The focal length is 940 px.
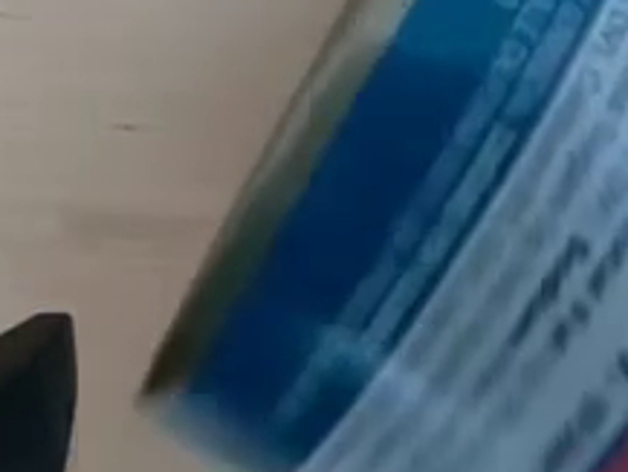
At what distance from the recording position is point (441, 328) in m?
0.064

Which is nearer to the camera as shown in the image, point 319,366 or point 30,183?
point 319,366

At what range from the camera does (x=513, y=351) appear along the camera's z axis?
0.064 m

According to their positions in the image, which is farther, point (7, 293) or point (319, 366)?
point (7, 293)

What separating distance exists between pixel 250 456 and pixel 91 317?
0.082 meters

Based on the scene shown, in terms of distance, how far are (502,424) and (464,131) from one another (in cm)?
2.1

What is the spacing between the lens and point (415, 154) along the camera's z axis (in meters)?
0.062

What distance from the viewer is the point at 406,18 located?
6.2 centimetres

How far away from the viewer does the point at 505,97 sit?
6.1 centimetres

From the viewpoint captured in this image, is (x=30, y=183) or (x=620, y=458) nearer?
(x=620, y=458)

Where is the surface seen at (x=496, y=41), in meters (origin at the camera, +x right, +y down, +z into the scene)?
(0.012, -0.013, 0.061)

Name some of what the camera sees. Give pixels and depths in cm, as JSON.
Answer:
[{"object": "tipped tin", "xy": [600, 227], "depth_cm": 6.2}]

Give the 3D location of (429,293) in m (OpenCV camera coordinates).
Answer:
(0.008, 0.004, 0.064)

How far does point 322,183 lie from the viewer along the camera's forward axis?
0.064 meters

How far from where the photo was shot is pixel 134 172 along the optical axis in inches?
5.73

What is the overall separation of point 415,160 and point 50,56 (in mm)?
96

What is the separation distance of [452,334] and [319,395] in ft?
0.035

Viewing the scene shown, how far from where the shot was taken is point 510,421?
66 millimetres
